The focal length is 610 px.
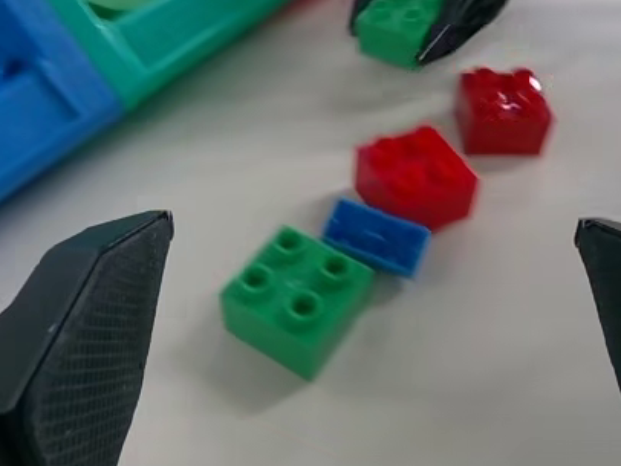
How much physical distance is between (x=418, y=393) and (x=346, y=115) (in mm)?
128

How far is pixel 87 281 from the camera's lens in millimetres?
72

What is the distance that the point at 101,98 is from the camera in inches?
8.24

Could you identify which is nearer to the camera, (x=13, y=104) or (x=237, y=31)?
(x=13, y=104)

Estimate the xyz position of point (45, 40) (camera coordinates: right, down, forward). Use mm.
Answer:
(-87, -63, 197)

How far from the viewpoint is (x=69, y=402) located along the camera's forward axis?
0.218 feet

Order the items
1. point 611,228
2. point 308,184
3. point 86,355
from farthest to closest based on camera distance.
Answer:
point 308,184, point 611,228, point 86,355

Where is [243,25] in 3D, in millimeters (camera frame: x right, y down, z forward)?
(-29, -90, 256)

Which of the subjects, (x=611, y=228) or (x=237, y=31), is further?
(x=237, y=31)

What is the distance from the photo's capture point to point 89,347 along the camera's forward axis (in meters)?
0.071

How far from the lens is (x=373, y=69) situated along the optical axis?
27.5cm

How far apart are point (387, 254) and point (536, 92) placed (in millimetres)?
95

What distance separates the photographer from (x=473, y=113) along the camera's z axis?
8.88 inches

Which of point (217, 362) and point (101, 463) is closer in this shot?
point (101, 463)

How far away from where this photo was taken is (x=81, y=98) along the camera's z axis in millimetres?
204

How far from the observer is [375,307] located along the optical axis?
189 mm

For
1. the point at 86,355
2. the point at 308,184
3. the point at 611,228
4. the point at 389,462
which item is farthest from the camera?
the point at 308,184

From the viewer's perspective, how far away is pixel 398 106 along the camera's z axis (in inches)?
10.09

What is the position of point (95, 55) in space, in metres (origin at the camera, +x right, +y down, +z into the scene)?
(-0.075, -0.062, 0.209)

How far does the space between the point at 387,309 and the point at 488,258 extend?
3.9 centimetres

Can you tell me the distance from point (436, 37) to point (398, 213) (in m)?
0.098

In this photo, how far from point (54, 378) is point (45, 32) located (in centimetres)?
16.8

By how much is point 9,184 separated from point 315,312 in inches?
4.16
